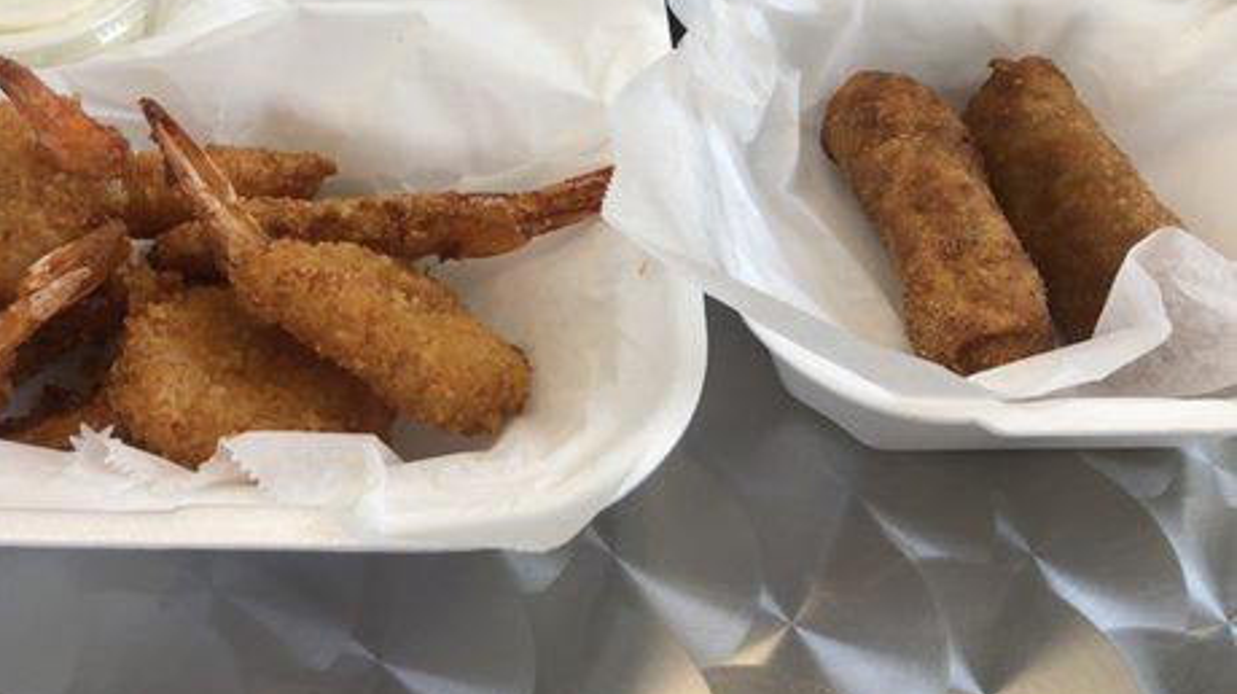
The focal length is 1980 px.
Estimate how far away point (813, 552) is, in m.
0.48
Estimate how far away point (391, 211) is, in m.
0.50
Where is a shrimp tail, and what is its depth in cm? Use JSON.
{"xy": [47, 297], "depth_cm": 47.8}
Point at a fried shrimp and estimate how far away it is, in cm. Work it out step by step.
Pixel: (402, 221)
Endpoints: (154, 248), (601, 200)
Size in pixels = √((601 − 154)² + (248 − 200)²) = 450 px
True size ≈ 11.3 cm
Depth = focal length × true size / size in pixels = 1980 × 11.3 / 450 = 49.7 cm
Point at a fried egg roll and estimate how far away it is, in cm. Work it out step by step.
Pixel: (937, 224)
Endpoints: (859, 73), (1009, 361)
Size in pixels = √((1009 − 859)² + (361 − 73)²) = 325 px
True size ≈ 8.6 cm
Depth = focal length × true size / size in pixels = 1980 × 8.6 / 325 = 52.4 cm
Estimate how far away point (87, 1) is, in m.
0.58
